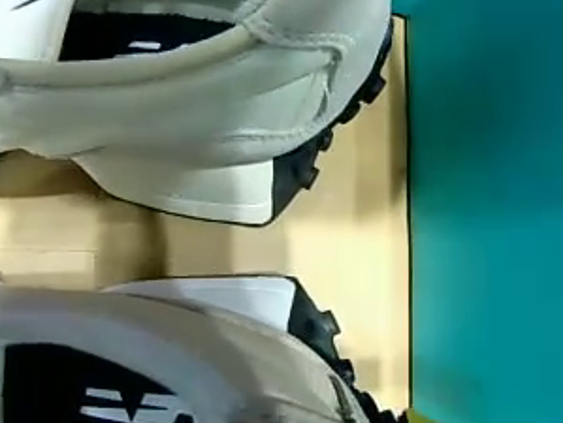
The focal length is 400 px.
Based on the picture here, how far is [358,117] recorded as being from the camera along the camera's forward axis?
0.188m

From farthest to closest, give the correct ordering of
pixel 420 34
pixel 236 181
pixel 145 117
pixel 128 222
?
pixel 420 34
pixel 128 222
pixel 236 181
pixel 145 117

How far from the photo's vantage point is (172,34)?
135 mm

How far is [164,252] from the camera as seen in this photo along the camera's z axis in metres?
0.164

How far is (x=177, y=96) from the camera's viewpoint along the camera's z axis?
0.086m

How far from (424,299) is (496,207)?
5.9 cm

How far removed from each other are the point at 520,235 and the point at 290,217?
0.096 m

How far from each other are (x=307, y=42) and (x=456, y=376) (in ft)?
0.423

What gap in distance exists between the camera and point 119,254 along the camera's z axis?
160 millimetres

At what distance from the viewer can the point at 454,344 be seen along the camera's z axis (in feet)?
0.451

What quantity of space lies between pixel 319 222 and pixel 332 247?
1.2 centimetres

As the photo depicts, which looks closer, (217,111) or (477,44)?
(217,111)

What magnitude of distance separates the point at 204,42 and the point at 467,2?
12.6 cm

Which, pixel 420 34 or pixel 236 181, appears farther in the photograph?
pixel 420 34

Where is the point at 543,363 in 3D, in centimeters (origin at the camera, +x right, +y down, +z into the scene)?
(7.4, 4.3, 9.0)

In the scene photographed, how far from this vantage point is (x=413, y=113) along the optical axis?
187 mm

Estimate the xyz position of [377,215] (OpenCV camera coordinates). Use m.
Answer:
(0.044, 0.002, 0.181)

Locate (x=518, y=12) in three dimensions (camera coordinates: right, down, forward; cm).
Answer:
(7.7, -7.5, 11.1)

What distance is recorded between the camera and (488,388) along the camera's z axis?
0.113 metres

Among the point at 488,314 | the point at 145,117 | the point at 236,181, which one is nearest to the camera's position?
the point at 145,117

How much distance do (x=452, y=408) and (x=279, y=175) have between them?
0.371 feet

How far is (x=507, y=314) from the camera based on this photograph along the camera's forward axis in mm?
110

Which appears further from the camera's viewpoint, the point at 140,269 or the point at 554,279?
the point at 140,269
